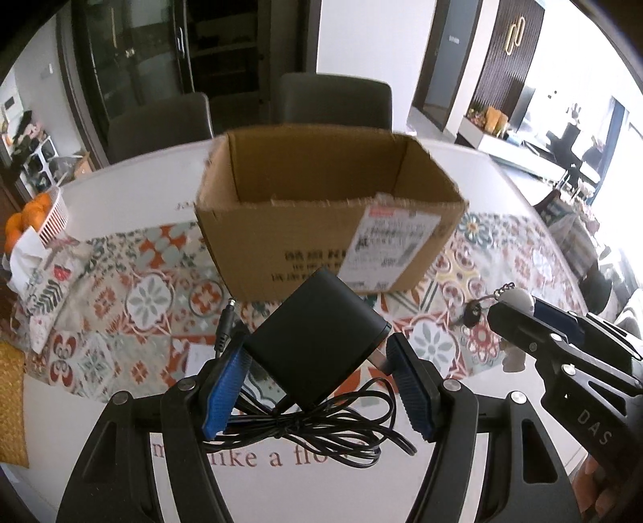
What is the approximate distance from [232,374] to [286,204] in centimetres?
12.3

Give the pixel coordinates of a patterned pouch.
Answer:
[44,290]

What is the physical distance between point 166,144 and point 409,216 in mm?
678

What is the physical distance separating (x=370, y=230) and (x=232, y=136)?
197 millimetres

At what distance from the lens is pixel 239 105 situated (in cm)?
231.2

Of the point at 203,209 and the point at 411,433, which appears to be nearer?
the point at 203,209

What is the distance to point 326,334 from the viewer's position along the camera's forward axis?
0.097 meters

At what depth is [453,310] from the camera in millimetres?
310

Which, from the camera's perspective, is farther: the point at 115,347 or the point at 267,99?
the point at 267,99

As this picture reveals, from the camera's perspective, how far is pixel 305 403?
9.1 centimetres

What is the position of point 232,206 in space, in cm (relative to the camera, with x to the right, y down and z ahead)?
(-6.3, -4.9, 16.8)

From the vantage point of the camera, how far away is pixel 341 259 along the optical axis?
0.770 feet

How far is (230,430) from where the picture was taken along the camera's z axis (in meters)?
0.090

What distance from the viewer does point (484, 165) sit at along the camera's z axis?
0.568 metres

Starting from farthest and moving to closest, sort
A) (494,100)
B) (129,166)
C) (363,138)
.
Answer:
(494,100)
(129,166)
(363,138)

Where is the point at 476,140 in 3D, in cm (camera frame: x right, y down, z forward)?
(157.0, -133.2, 183.5)

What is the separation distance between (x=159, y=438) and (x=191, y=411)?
24.6 cm

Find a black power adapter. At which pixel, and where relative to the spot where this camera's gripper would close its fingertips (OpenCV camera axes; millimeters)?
(318,334), offset (0, -10, -33)

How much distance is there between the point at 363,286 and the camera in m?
0.285
